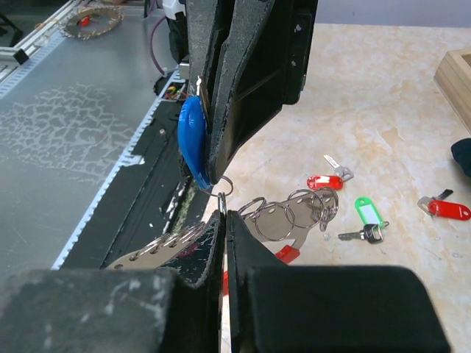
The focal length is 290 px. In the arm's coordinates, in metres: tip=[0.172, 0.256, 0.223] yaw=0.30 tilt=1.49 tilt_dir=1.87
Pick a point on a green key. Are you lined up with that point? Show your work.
Green key: pixel (366, 212)
Going straight down, the gripper lands at: (228, 218)
Error right in the image ~ 0.157 m
Error up in the image ~ 0.107 m
Image right, in the arm's axes = (cos(yaw), sin(yaw)) = (cos(0.30), sin(0.30)) = (0.955, 0.296)
Image up, in the arm's axes = (-sin(yaw), cos(yaw)) = (-0.296, 0.955)
Move = error right * image right + error up * image up = 0.157 * (0.955, 0.296) + 0.107 * (-0.296, 0.955) = (0.118, 0.149) m
Target = tip + move = (0.172, 0.256) + (0.118, 0.149) = (0.290, 0.405) m
Distance to move = sqrt(0.118**2 + 0.149**2) = 0.190 m
Lined up (within 0.02 m)? 0.190 >= 0.02, so no
